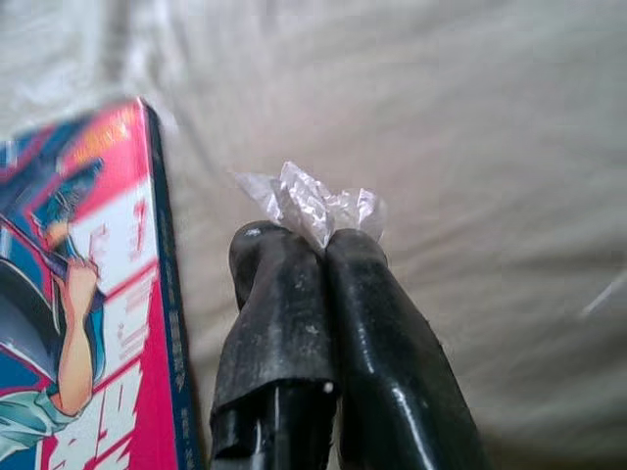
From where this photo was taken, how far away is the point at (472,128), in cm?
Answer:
18.3 cm
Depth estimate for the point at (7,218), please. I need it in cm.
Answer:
16.8 cm
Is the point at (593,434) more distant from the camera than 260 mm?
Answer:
nope
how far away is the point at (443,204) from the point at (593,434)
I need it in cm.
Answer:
9.8 cm
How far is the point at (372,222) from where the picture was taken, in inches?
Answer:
4.1 in
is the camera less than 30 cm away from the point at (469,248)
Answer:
yep
